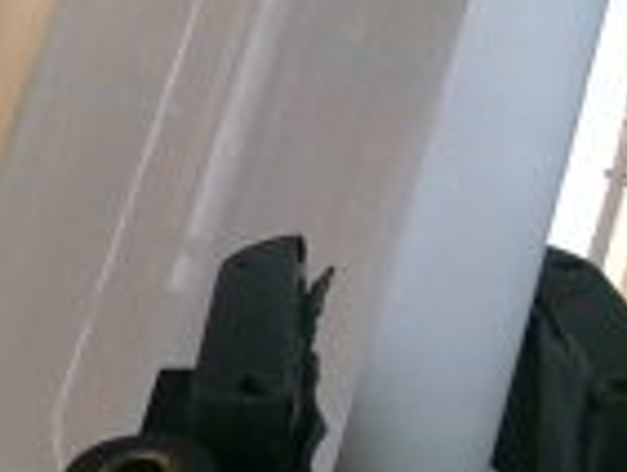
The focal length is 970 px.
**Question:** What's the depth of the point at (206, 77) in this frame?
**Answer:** 38.0 centimetres.

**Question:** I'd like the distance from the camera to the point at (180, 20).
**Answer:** 39.4 centimetres.

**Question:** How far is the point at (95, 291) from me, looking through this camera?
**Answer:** 37.2 centimetres.

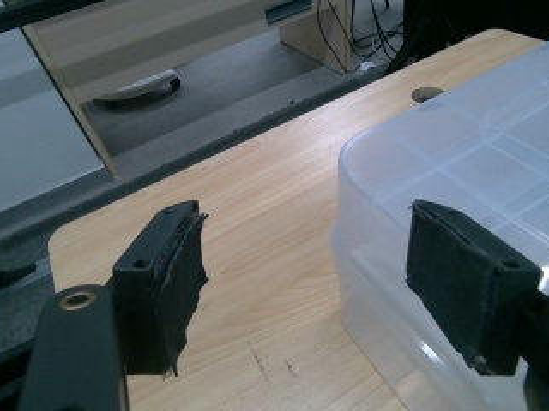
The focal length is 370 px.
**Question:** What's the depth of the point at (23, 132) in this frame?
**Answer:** 120.7 centimetres.

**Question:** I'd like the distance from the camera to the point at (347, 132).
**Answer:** 51.6 centimetres.

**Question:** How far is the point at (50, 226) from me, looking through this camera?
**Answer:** 133.7 centimetres.

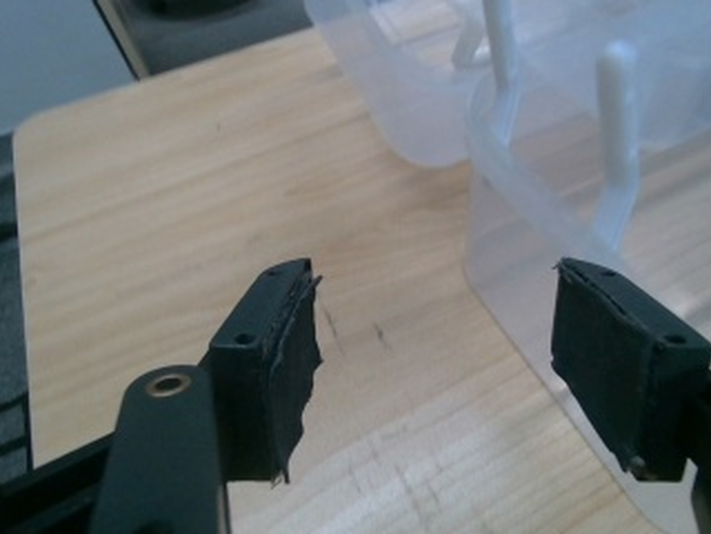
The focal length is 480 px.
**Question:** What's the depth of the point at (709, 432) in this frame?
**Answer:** 6.5 centimetres.

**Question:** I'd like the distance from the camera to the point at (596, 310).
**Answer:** 8.3 centimetres.

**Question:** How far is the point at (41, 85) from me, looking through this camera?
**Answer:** 122.7 centimetres.

